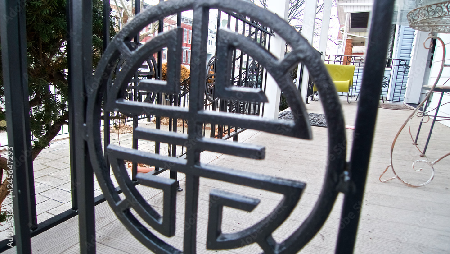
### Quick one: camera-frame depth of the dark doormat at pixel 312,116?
about 4.27 m

